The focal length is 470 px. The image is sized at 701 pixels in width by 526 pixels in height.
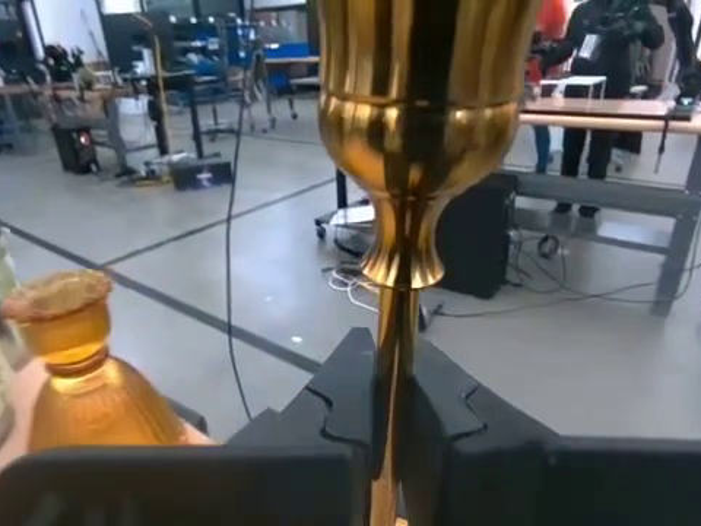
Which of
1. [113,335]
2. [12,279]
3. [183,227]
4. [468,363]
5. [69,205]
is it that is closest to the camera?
[12,279]

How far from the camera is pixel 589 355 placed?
6.302ft

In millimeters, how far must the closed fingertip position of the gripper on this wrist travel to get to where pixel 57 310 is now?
131

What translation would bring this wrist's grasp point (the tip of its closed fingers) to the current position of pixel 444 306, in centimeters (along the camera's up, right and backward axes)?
(-18.9, 44.5, -219.3)

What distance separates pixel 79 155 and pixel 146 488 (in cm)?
573.5

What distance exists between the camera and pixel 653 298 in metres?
2.309

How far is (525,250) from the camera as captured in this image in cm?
285.4

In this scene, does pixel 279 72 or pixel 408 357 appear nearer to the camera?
pixel 408 357

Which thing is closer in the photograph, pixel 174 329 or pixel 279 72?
pixel 174 329

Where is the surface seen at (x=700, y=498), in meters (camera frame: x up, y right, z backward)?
(-0.018, 0.026, -0.036)

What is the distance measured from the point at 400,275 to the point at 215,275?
273.0cm

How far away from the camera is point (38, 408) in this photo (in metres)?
0.193

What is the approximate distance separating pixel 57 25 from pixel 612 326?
5.762 m

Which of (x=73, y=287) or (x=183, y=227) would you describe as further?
(x=183, y=227)

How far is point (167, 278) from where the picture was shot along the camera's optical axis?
267.7 centimetres

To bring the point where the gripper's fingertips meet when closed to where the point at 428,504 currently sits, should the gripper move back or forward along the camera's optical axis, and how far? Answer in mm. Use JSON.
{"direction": "back", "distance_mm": 37}

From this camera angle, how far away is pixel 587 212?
8.797 ft

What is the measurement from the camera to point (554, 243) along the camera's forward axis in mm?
2924

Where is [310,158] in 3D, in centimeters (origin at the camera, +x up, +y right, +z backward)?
(113.3, -44.1, -514.5)

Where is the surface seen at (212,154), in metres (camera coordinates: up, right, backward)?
(1.133, -1.442, -4.892)

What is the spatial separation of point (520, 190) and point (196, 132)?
141.48 inches

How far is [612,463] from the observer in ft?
0.116

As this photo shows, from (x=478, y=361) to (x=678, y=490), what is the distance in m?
1.965

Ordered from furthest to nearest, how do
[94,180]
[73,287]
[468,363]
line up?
[94,180]
[468,363]
[73,287]

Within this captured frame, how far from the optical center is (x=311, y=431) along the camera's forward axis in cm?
6.0

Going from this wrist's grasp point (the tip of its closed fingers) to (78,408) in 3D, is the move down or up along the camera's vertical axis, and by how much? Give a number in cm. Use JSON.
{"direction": "down", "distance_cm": 4.0}

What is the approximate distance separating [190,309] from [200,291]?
179 mm
